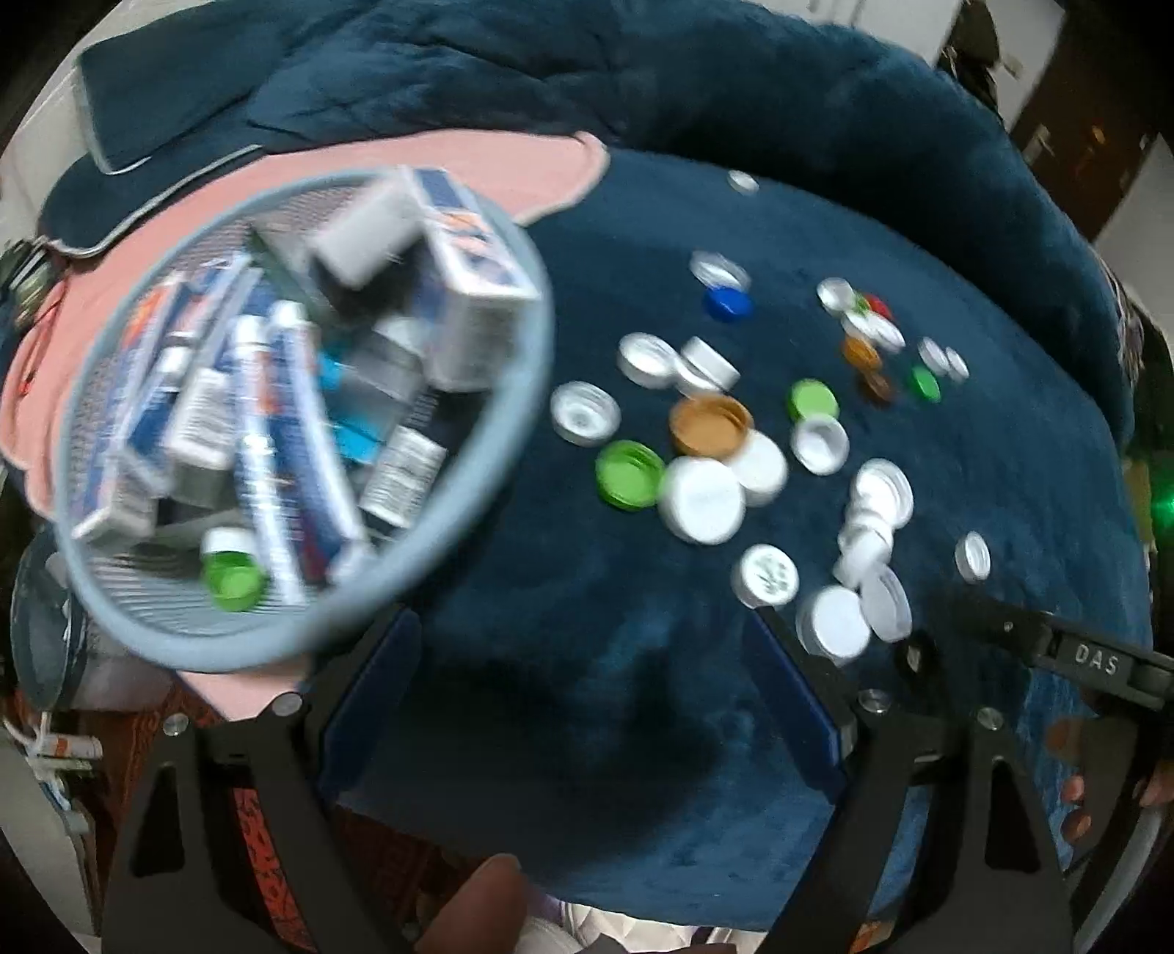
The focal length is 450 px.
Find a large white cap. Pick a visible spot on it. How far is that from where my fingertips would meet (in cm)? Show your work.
Where the fingertips would meet: pixel (588, 606), depth ≈ 13.1 cm
Large white cap: pixel (703, 508), depth ≈ 19.3 cm
Forward = object depth - fingertip depth = 19.3 - 13.1 = 6.2 cm
Right of the fingertips ≈ 5.0 cm
Down from the fingertips ≈ -2.6 cm
Total distance = √(forward² + right² + down²) = √(6.2² + 5.0² + (-2.6)²) = 8.4 cm
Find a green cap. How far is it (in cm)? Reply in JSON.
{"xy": [629, 472], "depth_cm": 20.6}
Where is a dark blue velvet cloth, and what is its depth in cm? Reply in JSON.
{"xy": [580, 723], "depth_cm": 16.0}
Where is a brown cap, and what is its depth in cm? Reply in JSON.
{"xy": [711, 425], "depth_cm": 21.9}
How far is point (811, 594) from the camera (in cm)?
19.5
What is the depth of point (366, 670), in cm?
7.9
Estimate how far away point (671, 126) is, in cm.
38.4
